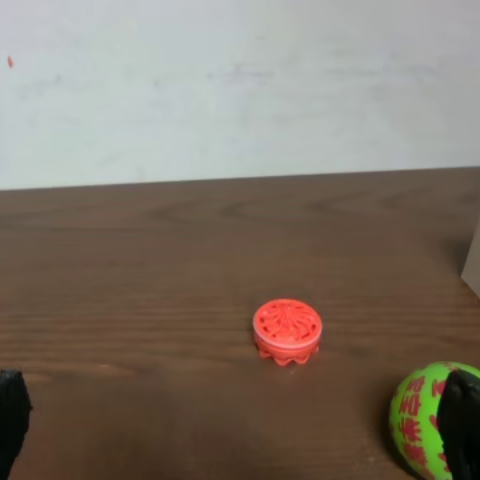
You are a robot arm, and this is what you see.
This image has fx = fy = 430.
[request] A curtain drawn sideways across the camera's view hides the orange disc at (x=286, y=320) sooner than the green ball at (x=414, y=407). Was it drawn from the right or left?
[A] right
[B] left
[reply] [B]
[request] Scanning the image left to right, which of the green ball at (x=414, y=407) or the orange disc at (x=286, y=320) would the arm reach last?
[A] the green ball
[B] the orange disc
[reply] [A]
